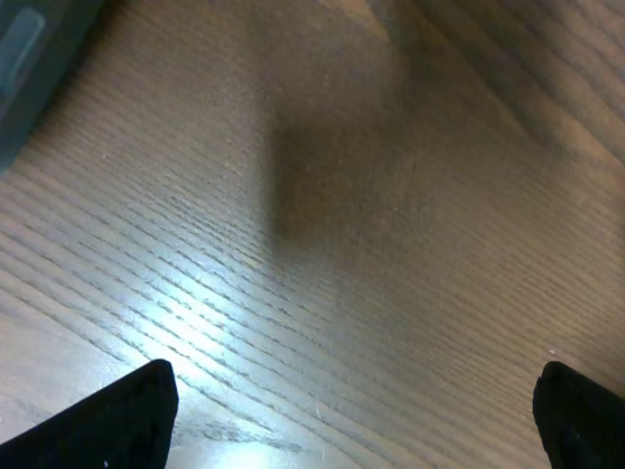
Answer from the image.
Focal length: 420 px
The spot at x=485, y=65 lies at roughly 19 cm from the camera.
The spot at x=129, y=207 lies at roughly 19 cm from the camera.
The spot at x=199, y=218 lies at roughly 19 cm from the camera.
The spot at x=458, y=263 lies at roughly 20 cm from the camera.
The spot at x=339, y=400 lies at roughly 20 cm from the camera.
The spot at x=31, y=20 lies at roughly 14 cm from the camera.
